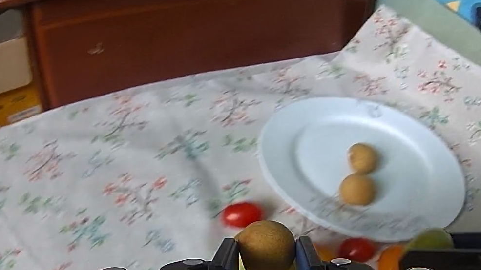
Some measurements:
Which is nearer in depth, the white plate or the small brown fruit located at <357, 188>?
small brown fruit

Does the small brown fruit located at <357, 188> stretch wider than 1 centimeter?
yes

